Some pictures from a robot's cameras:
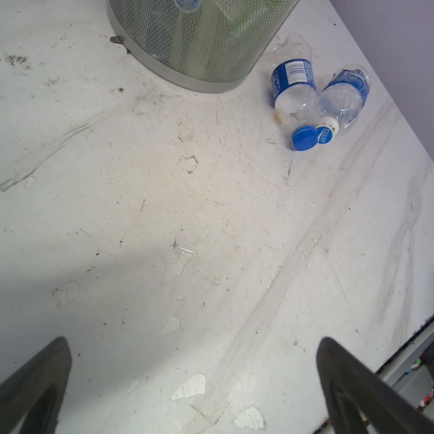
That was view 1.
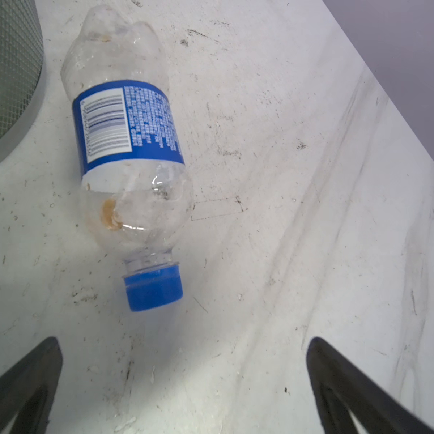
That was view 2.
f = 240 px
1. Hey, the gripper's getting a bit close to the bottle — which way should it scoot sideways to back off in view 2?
Right
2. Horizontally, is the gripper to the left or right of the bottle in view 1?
Left
